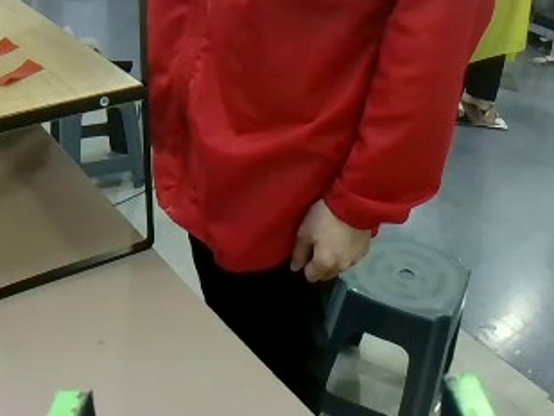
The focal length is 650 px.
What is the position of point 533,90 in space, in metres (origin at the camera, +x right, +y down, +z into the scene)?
(1.589, -0.725, 3.746)

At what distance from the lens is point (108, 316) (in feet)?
1.679

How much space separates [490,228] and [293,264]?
177.0 centimetres

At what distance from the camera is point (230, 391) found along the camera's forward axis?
1.489 ft

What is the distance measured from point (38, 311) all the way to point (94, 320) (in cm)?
5.0

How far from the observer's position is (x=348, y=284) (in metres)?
1.303

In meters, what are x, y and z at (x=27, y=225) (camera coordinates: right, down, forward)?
(-0.247, 0.017, 0.610)

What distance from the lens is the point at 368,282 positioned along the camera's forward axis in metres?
1.310

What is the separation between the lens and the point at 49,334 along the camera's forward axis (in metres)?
0.484

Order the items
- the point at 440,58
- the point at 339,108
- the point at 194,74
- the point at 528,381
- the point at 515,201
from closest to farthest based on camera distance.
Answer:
the point at 440,58 < the point at 339,108 < the point at 194,74 < the point at 528,381 < the point at 515,201

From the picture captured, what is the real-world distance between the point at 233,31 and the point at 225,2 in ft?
0.101

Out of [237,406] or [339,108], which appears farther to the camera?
[339,108]

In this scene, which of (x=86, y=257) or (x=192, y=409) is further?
(x=86, y=257)

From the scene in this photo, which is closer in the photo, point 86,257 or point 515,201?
point 86,257

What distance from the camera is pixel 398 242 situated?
4.759 ft

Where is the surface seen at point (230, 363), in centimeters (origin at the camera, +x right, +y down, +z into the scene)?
(-3.5, 11.7, 47.9)

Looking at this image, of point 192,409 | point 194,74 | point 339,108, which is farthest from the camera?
point 194,74

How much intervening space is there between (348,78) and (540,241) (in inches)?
74.54

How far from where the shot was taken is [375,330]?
129.1cm

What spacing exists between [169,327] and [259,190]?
23.0cm

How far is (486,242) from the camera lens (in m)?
2.249

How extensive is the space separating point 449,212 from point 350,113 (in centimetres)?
185.0

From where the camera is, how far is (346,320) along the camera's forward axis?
1.316 m
